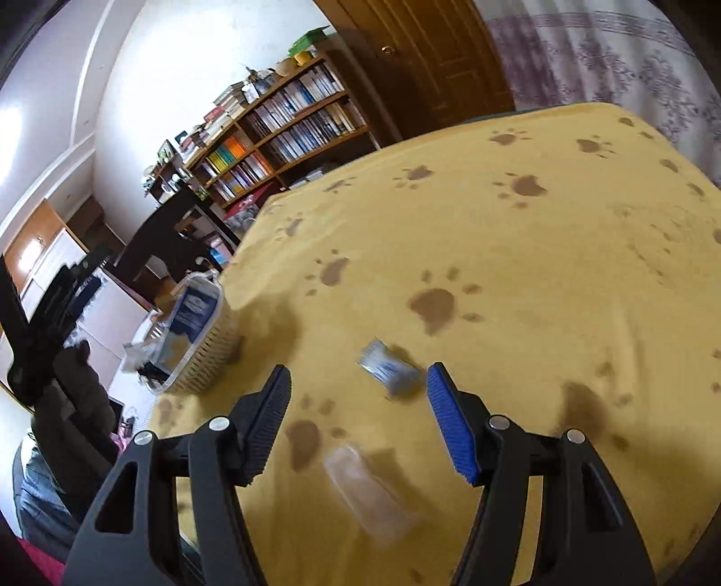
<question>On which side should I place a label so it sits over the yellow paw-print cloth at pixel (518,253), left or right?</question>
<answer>right</answer>
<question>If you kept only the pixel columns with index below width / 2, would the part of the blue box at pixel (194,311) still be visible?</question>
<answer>yes</answer>
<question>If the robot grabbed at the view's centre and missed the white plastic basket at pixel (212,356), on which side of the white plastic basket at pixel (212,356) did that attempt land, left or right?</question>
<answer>right</answer>
